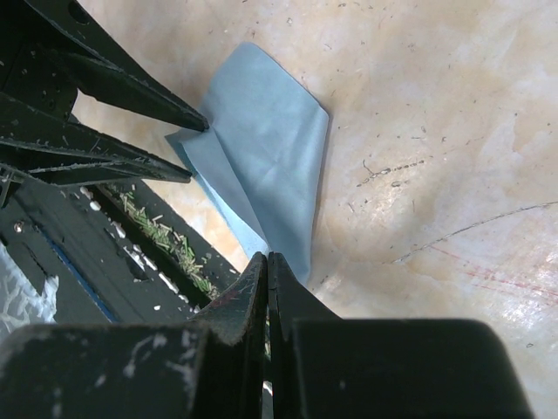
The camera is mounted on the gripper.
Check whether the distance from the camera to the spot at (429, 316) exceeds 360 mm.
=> no
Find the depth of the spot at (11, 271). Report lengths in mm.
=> 319
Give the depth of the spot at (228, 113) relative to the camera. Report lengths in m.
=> 0.199
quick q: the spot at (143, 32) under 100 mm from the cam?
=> no
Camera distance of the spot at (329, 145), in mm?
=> 174
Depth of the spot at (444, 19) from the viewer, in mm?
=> 146
